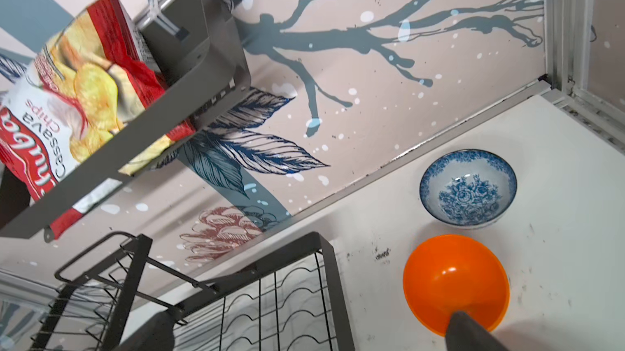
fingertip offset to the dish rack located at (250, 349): left by 10 centimeters, then down by 37 centimeters, then forward by 22 centimeters
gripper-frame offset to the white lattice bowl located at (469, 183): right by 24 centimeters, then down by 12 centimeters, then forward by 31 centimeters
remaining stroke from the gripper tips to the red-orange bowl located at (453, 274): 20 centimeters
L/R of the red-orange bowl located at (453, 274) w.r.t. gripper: right
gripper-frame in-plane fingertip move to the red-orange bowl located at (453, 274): right by 18 centimeters, then down by 18 centimeters
